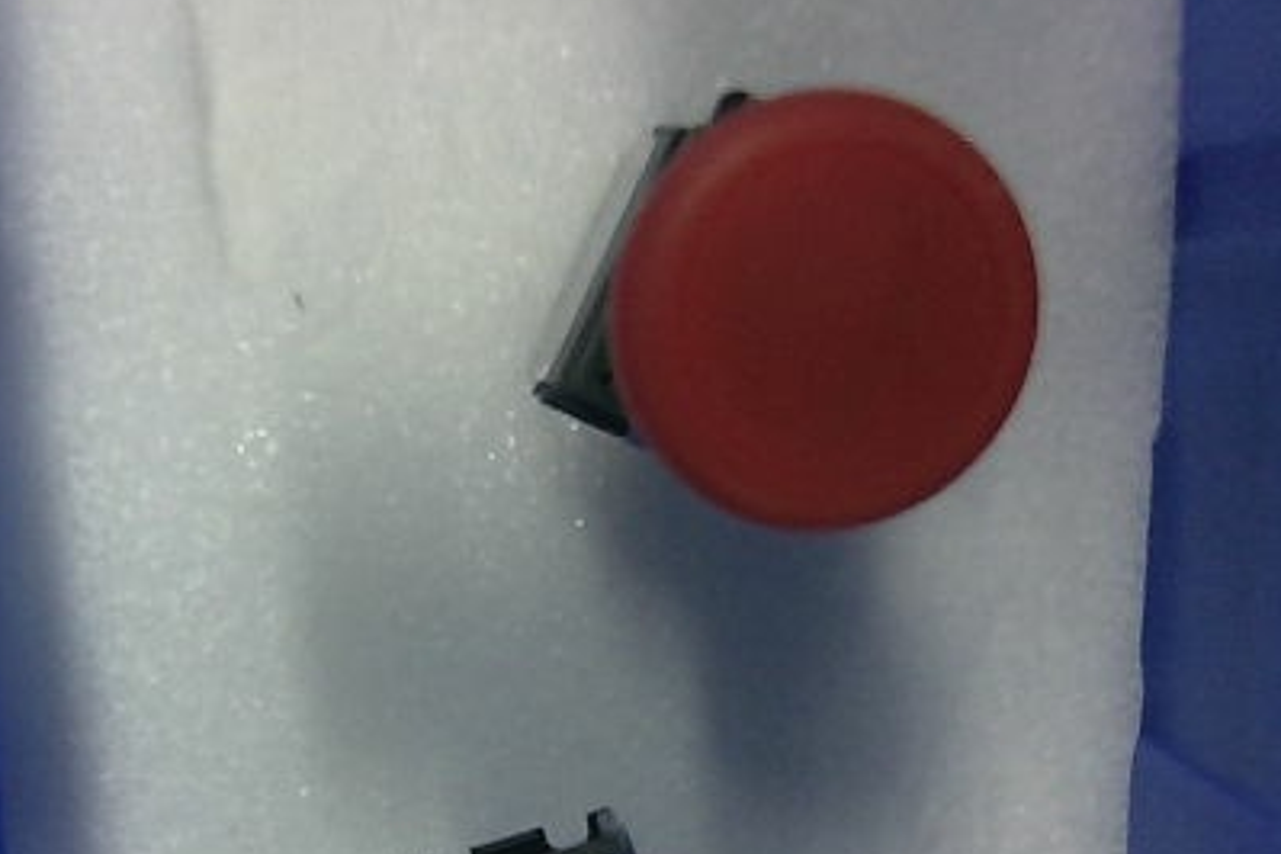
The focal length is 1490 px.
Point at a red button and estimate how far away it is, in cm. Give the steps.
Position in the image: (823, 277)
Edge pixels: (726, 508), (923, 115)
Size in pixels = √((923 - 726)² + (508 - 115)²) = 440 px
Real size ≈ 3.7 cm
Depth = focal length · real size / size in pixels = 1490 · 3.7 / 440 = 12.5 cm
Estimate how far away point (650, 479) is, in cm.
20.9
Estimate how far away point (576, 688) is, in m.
0.214
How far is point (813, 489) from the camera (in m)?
0.132
